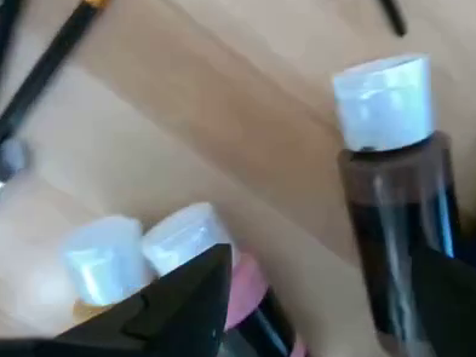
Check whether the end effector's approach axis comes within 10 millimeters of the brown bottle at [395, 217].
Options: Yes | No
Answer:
No
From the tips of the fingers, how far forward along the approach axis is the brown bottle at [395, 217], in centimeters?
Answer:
1.0 centimeters
